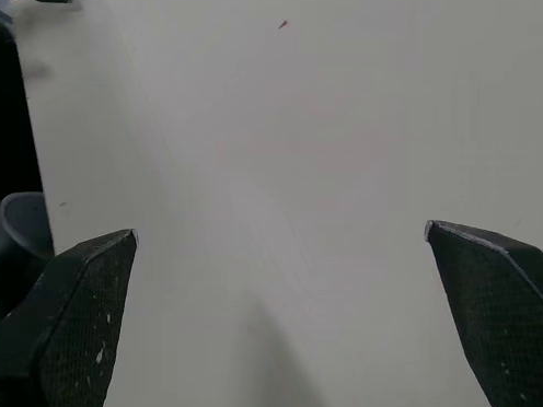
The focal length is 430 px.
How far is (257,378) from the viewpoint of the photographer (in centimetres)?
16.2

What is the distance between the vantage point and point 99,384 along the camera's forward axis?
0.075 meters

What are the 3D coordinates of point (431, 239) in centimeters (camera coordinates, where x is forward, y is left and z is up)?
(10.6, -3.8, -0.8)

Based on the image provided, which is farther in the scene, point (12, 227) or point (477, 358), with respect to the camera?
point (12, 227)

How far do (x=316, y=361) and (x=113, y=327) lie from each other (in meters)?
0.095

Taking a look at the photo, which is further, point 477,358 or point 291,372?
point 291,372

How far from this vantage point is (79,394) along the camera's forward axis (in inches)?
2.65

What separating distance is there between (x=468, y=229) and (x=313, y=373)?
0.283 feet

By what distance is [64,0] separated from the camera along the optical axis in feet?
1.057

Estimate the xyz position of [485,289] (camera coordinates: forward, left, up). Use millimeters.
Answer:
(82, -39, -16)

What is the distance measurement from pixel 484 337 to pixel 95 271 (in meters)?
0.072

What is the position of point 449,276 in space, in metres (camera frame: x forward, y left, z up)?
(0.098, -0.039, -0.016)

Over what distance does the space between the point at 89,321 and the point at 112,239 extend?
2.1 cm

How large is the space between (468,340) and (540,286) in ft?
0.086

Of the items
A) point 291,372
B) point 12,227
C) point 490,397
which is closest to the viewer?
point 490,397

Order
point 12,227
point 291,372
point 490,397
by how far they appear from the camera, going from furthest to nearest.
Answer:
point 12,227, point 291,372, point 490,397

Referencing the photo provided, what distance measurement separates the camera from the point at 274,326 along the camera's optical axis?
0.560ft

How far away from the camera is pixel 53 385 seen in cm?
5.9

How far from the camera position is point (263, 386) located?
0.160 metres

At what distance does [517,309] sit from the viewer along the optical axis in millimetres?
73

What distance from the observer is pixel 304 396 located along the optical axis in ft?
0.507
